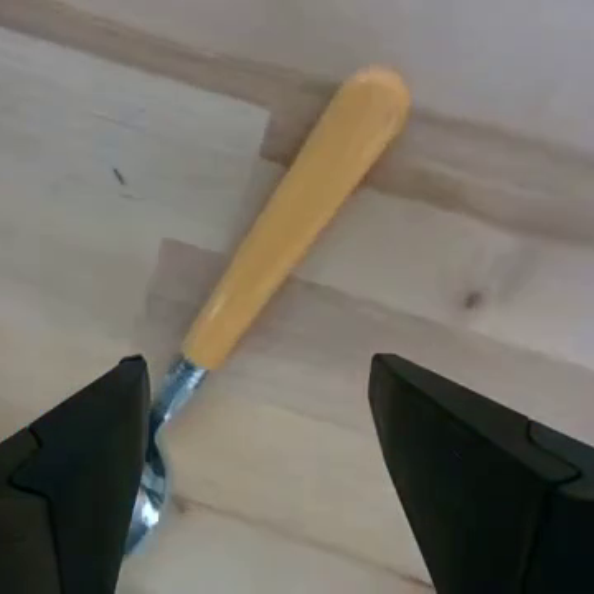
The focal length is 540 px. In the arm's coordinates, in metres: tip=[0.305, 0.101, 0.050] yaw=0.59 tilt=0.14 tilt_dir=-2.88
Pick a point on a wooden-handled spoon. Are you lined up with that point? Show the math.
Wooden-handled spoon: pixel (292, 223)
Spot straight below the gripper: (282, 294)
Error right in the image ~ 0.002 m
Error up in the image ~ 0.024 m
Image right, in the arm's axes = (cos(yaw), sin(yaw)) = (cos(0.59), sin(0.59)) = (0.831, 0.556)
Image up, in the arm's axes = (-sin(yaw), cos(yaw)) = (-0.556, 0.831)
Move = error right * image right + error up * image up = 0.002 * (0.831, 0.556) + 0.024 * (-0.556, 0.831) = (-0.012, 0.021) m
Goal = tip + move = (0.305, 0.101) + (-0.012, 0.021) = (0.293, 0.122) m
Length of the move = sqrt((-0.012)**2 + 0.021**2) = 0.024 m
Lined up (within 0.02 m)? 0.024 >= 0.02, so no
